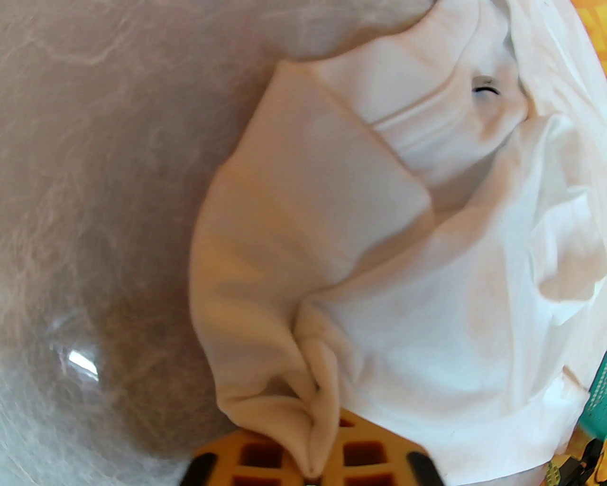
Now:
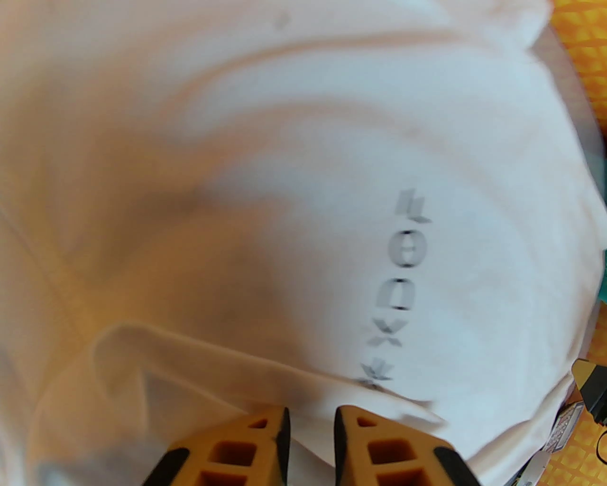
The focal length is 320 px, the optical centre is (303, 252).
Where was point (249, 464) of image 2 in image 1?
on the gripper
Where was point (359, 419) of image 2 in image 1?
on the gripper
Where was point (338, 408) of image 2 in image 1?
on the gripper
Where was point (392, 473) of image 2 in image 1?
on the gripper
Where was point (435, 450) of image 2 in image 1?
on the gripper
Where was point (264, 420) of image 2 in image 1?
on the gripper
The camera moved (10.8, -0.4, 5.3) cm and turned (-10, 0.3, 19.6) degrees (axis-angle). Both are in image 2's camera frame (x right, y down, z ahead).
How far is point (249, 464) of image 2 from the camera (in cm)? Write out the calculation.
In image 1: it moves with the camera, so can't triangulate
Estimated depth ≈ 6.8 cm
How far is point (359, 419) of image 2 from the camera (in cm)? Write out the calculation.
In image 1: it moves with the camera, so can't triangulate
Estimated depth ≈ 7.5 cm
